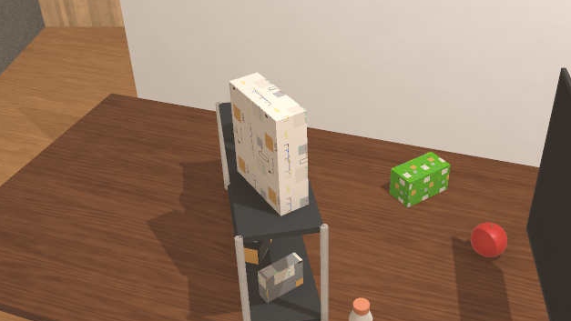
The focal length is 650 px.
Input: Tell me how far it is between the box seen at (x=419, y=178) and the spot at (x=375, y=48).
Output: 47 centimeters.
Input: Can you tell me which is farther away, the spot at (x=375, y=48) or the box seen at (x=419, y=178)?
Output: The spot at (x=375, y=48).
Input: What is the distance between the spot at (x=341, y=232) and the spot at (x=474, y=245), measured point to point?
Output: 30 centimeters.
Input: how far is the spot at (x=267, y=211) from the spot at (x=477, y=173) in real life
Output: 72 centimeters.
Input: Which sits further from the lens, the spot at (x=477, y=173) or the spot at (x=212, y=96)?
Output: The spot at (x=212, y=96).
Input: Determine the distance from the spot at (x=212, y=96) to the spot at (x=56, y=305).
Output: 97 centimeters.
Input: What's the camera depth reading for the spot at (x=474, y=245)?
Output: 142 centimeters.
